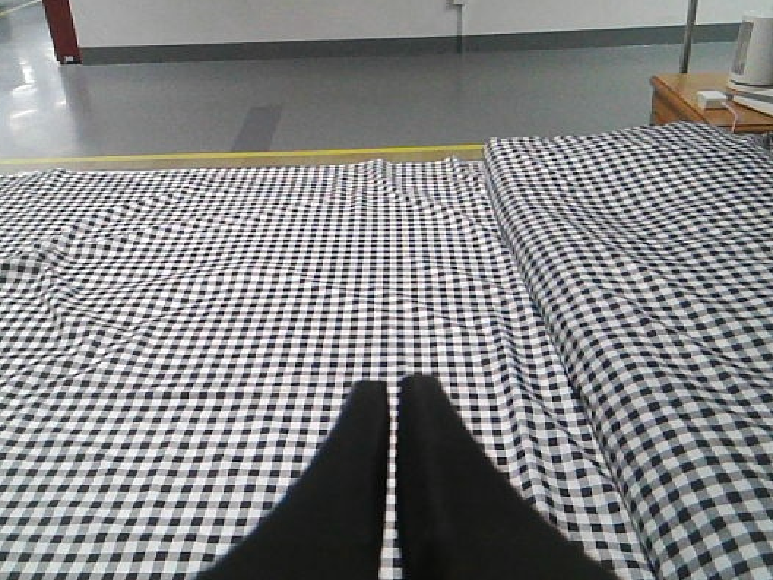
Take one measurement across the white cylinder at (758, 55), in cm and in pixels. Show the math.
True size: about 18.4 cm
Edge pixels: (755, 85), (764, 11)
Size in pixels = sqrt((764 - 755)^2 + (85 - 11)^2) = 75 px
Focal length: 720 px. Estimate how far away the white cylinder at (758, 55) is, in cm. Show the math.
Depth = focal length * true size / size in pixels = 720 * 18.4 / 75 = 176.6 cm
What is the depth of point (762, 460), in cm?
61.3
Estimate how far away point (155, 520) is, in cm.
67.9
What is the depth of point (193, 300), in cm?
104.6
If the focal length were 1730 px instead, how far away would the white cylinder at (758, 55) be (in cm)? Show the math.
Depth = focal length * true size / size in pixels = 1730 * 18.4 / 75 = 424.4 cm
